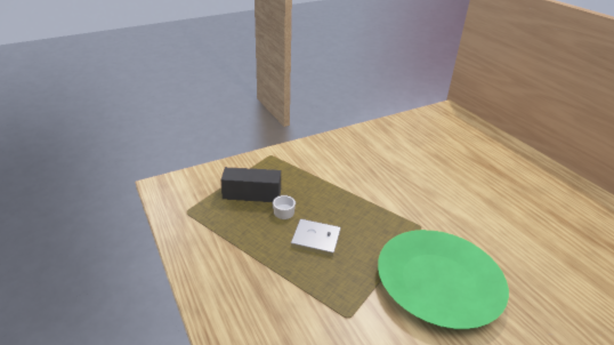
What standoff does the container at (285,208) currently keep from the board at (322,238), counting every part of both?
2.6 cm
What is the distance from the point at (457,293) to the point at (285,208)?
37.9 cm
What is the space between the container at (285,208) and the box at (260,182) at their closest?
0.9 cm
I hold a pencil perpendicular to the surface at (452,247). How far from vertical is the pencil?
25 degrees
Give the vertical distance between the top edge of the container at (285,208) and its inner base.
2.3 cm
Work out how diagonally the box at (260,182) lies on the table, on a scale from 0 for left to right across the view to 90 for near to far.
2 degrees
